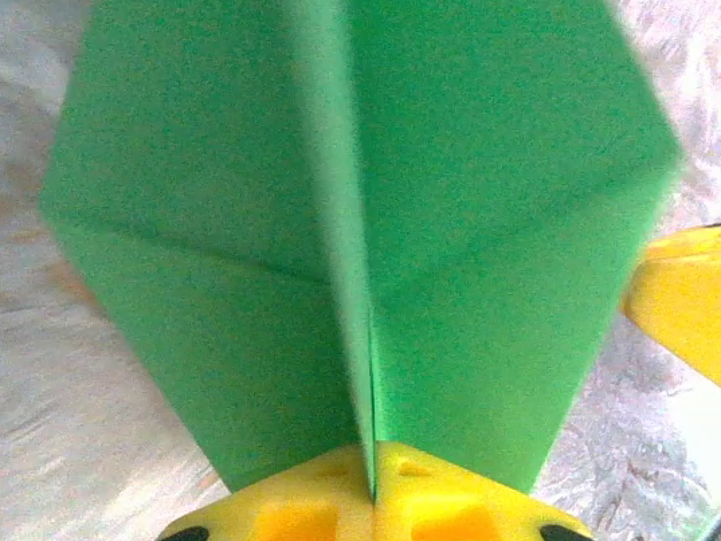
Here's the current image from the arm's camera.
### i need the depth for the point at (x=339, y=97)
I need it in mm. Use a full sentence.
The z-distance from the camera to the point at (x=339, y=97) is 86 mm.

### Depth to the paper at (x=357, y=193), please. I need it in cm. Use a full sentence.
Relative to the camera, the paper at (x=357, y=193) sits at a depth of 9 cm.

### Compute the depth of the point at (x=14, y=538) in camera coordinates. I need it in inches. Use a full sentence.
In camera coordinates, the point at (x=14, y=538) has a depth of 3 in.

